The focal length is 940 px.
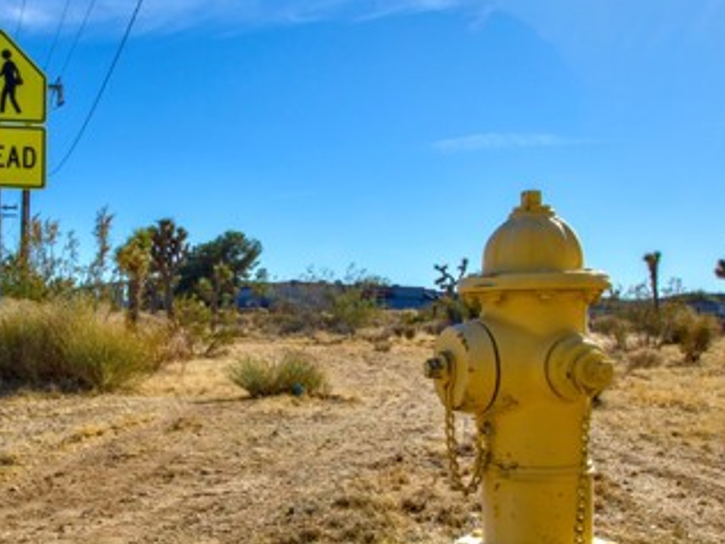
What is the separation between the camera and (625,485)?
16.5ft

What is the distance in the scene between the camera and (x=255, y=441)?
20.6 ft

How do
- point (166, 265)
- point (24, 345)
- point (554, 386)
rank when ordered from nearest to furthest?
1. point (554, 386)
2. point (24, 345)
3. point (166, 265)

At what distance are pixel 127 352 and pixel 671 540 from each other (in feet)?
22.5

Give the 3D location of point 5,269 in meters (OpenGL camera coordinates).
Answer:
(-4.93, 0.04, -12.47)

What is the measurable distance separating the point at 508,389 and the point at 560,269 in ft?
1.18

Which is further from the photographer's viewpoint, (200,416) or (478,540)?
(200,416)

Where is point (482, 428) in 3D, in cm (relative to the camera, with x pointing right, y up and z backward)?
(33, -44, -268)

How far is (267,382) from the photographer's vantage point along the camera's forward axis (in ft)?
31.1

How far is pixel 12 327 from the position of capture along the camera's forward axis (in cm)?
938

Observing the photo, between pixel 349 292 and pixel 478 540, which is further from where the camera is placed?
pixel 349 292

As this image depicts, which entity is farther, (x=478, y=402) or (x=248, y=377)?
(x=248, y=377)

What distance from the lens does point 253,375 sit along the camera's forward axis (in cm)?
956

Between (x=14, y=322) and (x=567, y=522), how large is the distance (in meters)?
8.02

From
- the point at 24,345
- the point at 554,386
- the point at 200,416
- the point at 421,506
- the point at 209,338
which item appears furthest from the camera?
the point at 209,338

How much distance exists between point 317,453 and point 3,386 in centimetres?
479

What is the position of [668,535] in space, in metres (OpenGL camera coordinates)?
(1.26, -1.11, -4.02)

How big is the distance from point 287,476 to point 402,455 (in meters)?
0.81

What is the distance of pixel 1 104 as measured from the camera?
10.9 metres

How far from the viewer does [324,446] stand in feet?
19.9

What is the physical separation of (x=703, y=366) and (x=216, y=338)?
30.7ft

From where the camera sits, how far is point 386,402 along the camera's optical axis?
29.7ft

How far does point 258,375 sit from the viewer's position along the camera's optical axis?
955 centimetres
